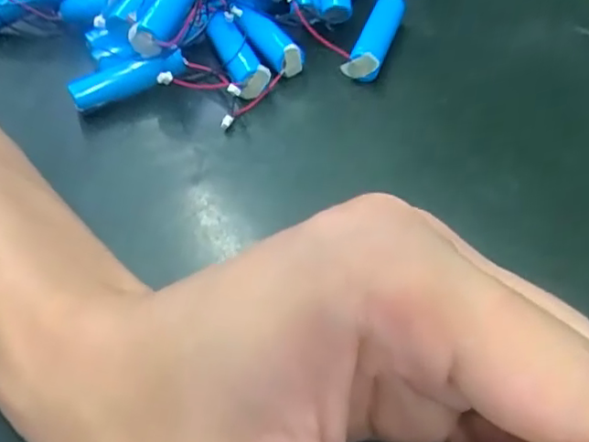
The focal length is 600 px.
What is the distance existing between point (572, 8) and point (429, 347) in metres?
0.260

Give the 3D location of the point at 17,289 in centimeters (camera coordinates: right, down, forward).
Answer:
(-6.4, 1.6, 13.8)

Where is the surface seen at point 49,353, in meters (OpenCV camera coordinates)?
(-0.050, 0.027, 0.122)

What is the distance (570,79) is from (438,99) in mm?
56

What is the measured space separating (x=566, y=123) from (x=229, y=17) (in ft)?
0.495

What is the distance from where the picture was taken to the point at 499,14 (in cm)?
27.9

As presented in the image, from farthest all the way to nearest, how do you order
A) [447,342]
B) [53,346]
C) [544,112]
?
[544,112] > [53,346] > [447,342]

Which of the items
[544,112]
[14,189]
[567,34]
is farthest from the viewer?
[567,34]

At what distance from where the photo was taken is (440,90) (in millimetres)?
249

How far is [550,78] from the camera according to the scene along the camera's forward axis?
25.0 centimetres

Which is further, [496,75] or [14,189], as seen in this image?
[496,75]

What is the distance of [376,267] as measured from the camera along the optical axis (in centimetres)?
8.4

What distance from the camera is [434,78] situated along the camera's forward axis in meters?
0.253

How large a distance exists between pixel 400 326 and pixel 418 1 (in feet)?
0.835

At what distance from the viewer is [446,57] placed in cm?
25.8

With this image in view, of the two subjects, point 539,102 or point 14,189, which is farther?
point 539,102

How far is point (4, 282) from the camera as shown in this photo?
0.139 m

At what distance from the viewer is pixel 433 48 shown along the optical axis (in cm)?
26.3

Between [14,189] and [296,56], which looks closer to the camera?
[14,189]

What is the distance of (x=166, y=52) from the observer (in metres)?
0.254

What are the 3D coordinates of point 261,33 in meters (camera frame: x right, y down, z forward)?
(-0.015, -0.085, 0.273)

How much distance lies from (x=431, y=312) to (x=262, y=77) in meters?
0.188

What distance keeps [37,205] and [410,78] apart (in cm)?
16.2
